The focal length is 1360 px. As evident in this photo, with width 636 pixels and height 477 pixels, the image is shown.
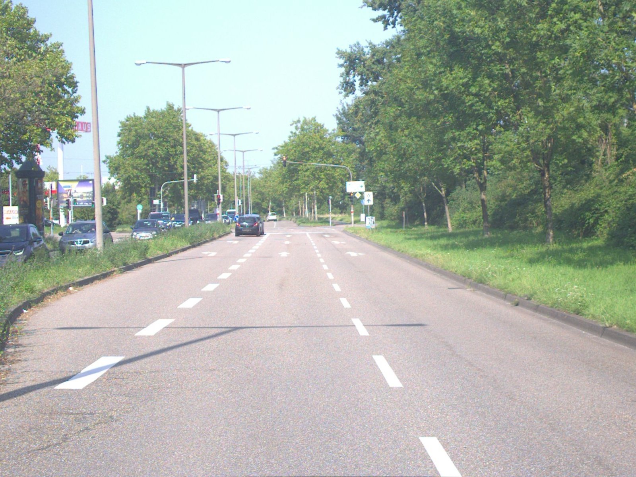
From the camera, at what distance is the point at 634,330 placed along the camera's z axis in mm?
17092

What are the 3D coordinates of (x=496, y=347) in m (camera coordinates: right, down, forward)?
(2.20, 1.33, 16.73)

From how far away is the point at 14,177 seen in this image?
7070 cm

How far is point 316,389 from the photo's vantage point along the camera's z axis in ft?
40.5

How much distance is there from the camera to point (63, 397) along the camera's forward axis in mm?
11901

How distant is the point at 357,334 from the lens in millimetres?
18738

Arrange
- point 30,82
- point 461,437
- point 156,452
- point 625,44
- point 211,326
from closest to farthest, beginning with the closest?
point 156,452
point 461,437
point 211,326
point 625,44
point 30,82

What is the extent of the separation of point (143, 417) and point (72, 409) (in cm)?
85

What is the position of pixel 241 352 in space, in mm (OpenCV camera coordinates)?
(-890, 1319, 15916)

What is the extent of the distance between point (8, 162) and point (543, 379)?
198 ft

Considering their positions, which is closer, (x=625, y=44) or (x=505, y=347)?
(x=505, y=347)

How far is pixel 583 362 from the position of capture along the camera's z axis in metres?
15.0

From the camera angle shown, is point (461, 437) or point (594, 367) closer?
point (461, 437)

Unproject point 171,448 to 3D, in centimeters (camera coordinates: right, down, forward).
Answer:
(-99, 141, 923)

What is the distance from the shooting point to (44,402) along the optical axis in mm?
11475

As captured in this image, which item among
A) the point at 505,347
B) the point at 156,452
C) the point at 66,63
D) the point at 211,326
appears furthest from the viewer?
the point at 66,63

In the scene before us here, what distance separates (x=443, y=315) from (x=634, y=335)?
5.73 meters

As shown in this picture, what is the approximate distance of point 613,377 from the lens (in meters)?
13.6

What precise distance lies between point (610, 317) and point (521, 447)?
9.90 meters

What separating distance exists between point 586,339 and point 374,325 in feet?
11.8

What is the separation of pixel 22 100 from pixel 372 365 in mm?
46744

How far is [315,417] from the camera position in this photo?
34.9ft
